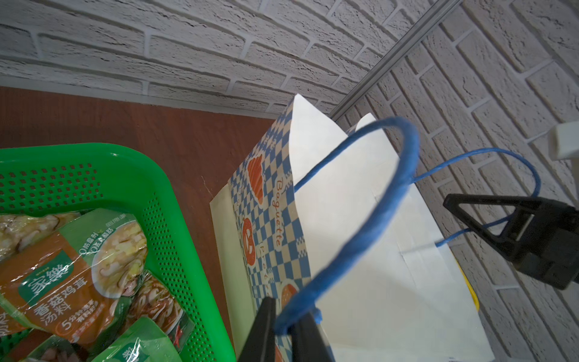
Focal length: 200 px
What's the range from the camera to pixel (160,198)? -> I'd say 10.0 inches.
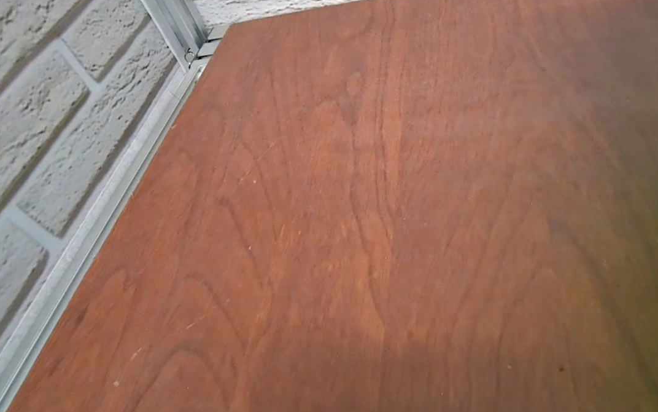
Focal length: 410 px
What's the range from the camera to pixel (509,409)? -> I'd say 5.7 inches.
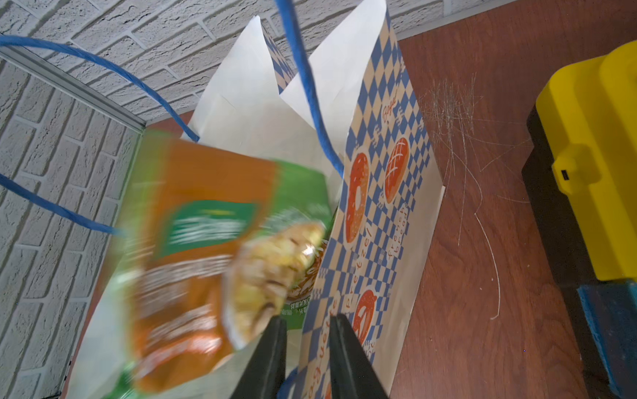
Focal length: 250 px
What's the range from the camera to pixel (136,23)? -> I'd say 19.0 inches.
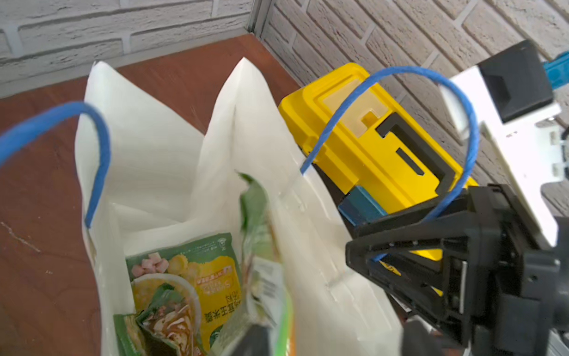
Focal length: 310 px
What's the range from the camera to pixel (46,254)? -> I'd say 15.9 inches.
